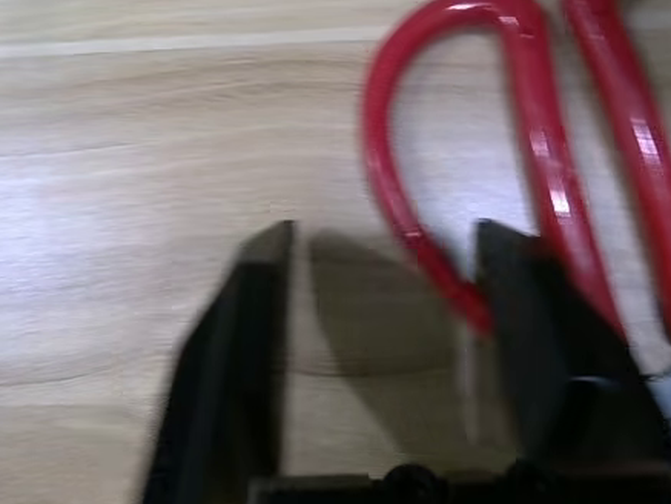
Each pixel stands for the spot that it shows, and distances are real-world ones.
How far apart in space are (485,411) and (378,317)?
29 mm

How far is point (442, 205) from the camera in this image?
0.126m

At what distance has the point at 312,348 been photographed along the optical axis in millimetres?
129

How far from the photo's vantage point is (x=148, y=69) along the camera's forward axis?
0.443ft

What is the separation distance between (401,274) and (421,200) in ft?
0.053

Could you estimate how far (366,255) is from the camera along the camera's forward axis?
0.416 ft

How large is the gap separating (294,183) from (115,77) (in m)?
0.048

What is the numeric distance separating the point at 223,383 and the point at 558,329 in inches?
1.81

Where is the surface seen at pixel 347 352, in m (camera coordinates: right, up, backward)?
(0.002, -0.021, -0.127)

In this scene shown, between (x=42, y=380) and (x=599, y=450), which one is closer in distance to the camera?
(x=599, y=450)

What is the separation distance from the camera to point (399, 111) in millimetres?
127

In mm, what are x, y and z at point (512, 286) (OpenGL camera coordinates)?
(29, -6, -98)

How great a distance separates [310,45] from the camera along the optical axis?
0.129 metres

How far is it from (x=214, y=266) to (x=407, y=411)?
51 mm

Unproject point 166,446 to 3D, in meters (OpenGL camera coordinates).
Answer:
(-0.020, -0.023, -0.072)

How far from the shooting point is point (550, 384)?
0.266 feet

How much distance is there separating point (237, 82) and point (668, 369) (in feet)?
0.351

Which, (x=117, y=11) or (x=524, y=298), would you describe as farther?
(x=117, y=11)

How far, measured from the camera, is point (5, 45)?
14.2cm

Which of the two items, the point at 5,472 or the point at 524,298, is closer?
the point at 524,298

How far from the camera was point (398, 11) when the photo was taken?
125 millimetres
